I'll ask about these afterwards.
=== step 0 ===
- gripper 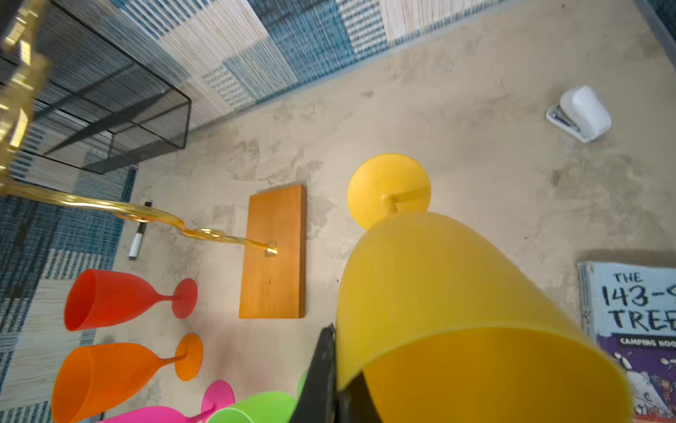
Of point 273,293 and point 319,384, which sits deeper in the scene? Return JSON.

{"value": "point 273,293"}

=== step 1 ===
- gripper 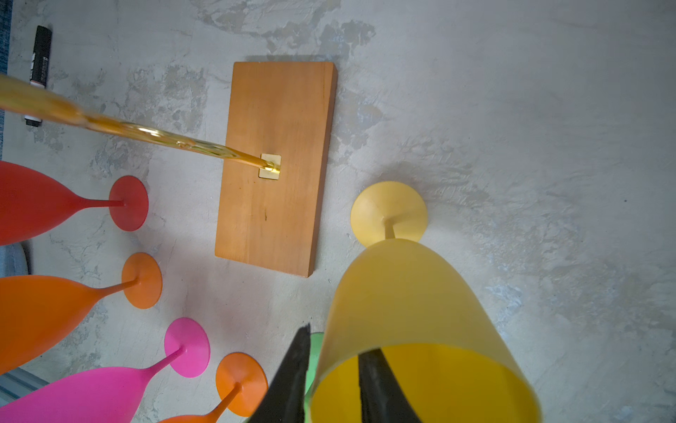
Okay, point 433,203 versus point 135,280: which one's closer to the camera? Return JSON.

{"value": "point 433,203"}

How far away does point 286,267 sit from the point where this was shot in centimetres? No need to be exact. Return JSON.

{"value_cm": 26}

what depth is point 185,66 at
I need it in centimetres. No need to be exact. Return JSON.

{"value_cm": 32}

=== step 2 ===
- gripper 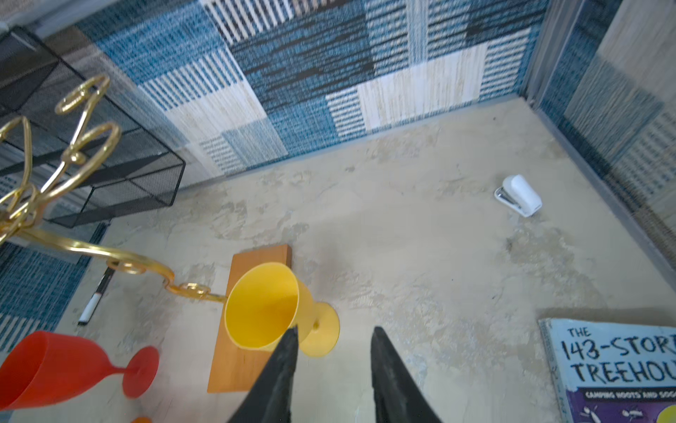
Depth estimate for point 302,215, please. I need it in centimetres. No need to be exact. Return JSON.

{"value_cm": 50}

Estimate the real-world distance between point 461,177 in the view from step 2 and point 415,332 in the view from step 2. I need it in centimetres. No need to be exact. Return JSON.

{"value_cm": 27}

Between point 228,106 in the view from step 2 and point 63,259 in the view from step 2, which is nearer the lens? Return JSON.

{"value": "point 228,106 in the view from step 2"}

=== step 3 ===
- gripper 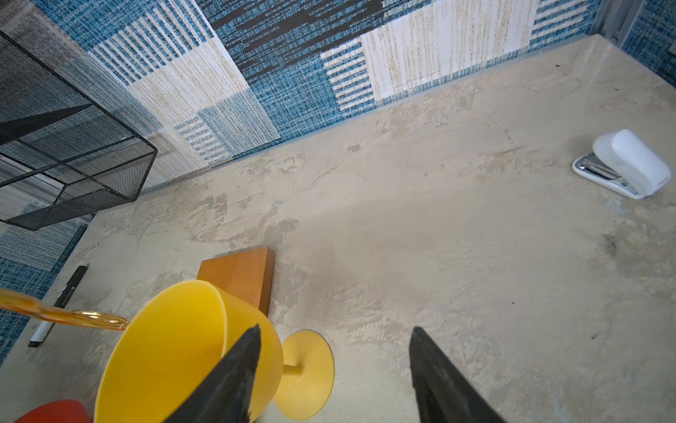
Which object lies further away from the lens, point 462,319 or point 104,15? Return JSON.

{"value": "point 104,15"}

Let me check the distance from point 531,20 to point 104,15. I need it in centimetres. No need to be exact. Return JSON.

{"value_cm": 64}

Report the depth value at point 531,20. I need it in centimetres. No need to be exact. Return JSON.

{"value_cm": 36}

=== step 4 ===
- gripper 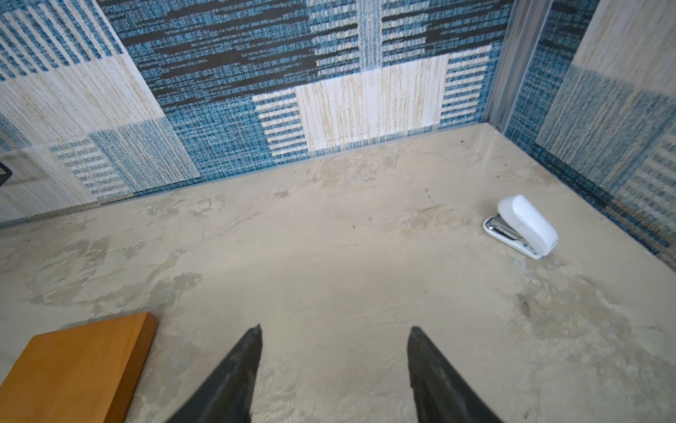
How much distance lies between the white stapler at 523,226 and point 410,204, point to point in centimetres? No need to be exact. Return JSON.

{"value_cm": 12}

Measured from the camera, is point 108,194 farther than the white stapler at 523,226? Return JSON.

{"value": true}

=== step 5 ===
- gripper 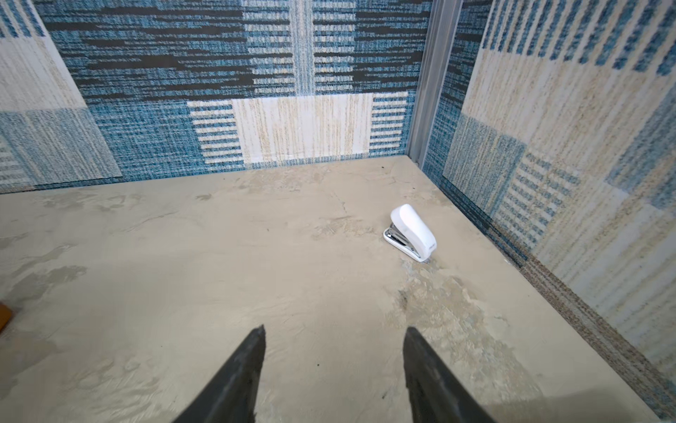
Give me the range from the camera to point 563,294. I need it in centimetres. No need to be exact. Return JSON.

{"value_cm": 27}

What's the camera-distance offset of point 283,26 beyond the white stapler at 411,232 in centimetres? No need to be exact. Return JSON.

{"value_cm": 10}

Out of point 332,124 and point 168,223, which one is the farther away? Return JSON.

{"value": "point 332,124"}

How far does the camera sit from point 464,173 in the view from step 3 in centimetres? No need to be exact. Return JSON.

{"value_cm": 31}

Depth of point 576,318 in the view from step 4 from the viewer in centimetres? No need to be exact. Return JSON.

{"value_cm": 20}

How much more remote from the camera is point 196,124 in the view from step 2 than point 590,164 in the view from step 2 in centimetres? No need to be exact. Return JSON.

{"value_cm": 13}

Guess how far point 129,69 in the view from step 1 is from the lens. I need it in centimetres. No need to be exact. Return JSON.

{"value_cm": 34}

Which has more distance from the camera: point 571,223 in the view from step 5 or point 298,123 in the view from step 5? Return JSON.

{"value": "point 298,123 in the view from step 5"}

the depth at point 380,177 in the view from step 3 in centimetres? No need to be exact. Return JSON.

{"value_cm": 35}

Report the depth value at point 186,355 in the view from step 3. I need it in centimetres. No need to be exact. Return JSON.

{"value_cm": 17}

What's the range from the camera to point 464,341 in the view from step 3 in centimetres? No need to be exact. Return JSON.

{"value_cm": 22}

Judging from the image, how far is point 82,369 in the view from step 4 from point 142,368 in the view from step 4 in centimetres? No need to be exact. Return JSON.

{"value_cm": 5}

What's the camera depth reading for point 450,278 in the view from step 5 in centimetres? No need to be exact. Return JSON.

{"value_cm": 26}

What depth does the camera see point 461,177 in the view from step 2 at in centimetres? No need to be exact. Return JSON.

{"value_cm": 44}

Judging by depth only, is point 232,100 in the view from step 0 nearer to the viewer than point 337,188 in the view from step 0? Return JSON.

{"value": false}

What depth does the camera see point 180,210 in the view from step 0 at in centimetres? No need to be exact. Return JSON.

{"value_cm": 59}

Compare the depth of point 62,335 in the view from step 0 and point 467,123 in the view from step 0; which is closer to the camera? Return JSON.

{"value": "point 467,123 in the view from step 0"}

